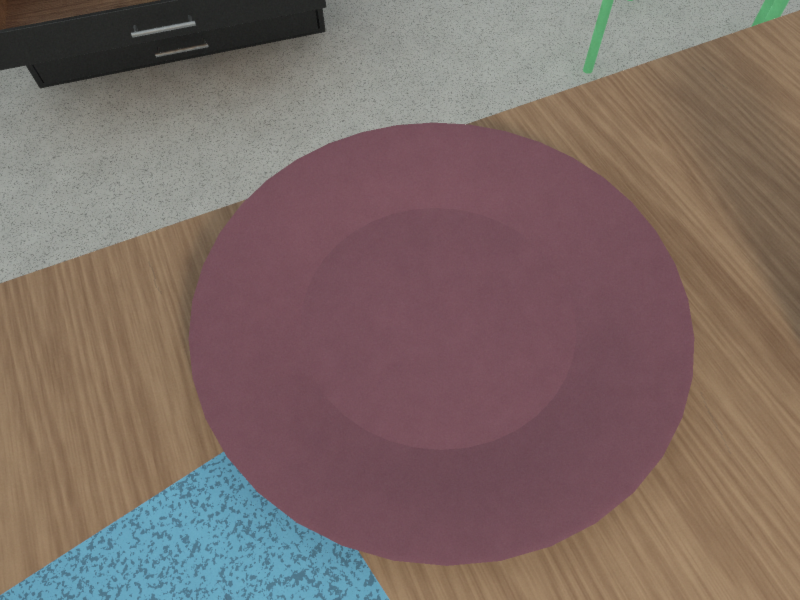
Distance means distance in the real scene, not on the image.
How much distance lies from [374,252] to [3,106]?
187.9cm

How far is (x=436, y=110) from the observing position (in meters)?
1.767

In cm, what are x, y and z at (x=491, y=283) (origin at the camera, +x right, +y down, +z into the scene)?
(5.1, -0.9, 35.8)

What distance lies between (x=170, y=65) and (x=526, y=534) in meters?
1.932

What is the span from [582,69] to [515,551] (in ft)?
5.968

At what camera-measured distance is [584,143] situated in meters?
0.417

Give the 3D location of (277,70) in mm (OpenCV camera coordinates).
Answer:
(-357, -670, 1861)

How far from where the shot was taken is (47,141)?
1.727m

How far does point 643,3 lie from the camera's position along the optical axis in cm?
199.7

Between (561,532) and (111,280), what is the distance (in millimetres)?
276

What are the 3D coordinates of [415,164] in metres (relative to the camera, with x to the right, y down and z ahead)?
(0.010, -0.083, 0.392)

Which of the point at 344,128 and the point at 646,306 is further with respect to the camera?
the point at 344,128

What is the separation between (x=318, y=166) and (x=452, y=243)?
9.4 centimetres

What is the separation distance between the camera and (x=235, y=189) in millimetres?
1631

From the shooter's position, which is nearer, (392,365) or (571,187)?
(392,365)

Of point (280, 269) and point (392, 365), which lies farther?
point (280, 269)

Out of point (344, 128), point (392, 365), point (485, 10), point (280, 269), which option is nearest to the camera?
point (392, 365)

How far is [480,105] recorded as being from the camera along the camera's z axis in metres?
1.775

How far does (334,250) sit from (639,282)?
6.71 inches

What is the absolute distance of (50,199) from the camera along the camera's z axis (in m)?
1.623

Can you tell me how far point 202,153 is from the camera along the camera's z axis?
169.7 centimetres

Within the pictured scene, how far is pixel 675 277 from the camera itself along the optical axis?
33.8 cm

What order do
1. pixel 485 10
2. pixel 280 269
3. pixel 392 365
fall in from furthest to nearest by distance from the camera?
pixel 485 10 → pixel 280 269 → pixel 392 365
